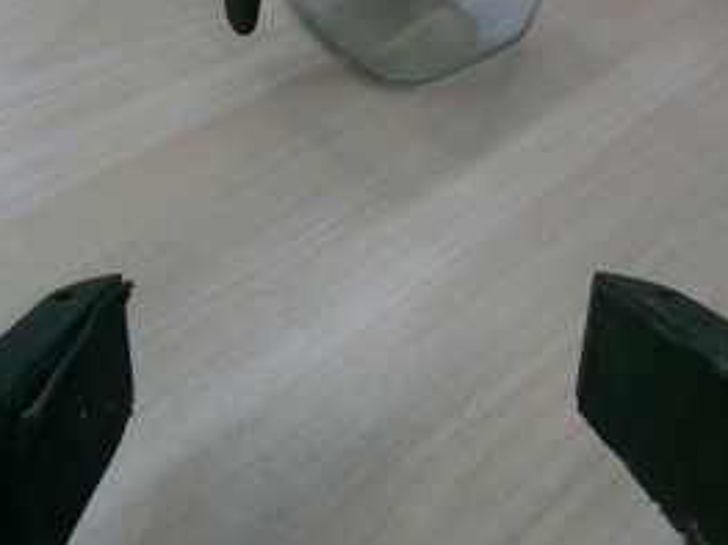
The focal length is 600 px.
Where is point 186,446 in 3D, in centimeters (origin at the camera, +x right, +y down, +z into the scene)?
(-3.8, 3.7, 12.5)

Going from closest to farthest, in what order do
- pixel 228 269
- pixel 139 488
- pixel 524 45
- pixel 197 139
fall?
pixel 139 488, pixel 228 269, pixel 197 139, pixel 524 45

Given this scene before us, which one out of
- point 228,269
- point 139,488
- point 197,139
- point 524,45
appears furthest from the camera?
point 524,45

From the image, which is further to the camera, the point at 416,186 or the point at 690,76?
the point at 690,76

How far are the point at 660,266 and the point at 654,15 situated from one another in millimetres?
118

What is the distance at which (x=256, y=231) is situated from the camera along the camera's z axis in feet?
0.514

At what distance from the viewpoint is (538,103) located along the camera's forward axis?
198 mm

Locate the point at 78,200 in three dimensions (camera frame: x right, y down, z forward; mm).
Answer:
(-76, -19, 154)

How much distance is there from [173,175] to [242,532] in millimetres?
95

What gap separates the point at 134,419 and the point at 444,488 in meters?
0.068

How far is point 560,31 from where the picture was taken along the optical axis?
0.723 feet

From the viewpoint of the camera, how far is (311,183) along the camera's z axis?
168 millimetres

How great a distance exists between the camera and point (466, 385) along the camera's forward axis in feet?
0.466

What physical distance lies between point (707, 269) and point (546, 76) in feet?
0.265

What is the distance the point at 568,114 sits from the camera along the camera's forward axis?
19.7 centimetres

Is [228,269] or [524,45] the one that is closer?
[228,269]

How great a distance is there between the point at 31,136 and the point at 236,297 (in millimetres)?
80

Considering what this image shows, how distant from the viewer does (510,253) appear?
16.4cm

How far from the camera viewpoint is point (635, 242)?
17.2 centimetres

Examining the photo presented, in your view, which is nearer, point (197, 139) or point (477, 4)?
point (197, 139)

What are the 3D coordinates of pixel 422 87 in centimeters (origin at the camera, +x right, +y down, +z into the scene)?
(1.8, -6.0, 19.5)

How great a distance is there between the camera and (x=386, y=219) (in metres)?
0.165
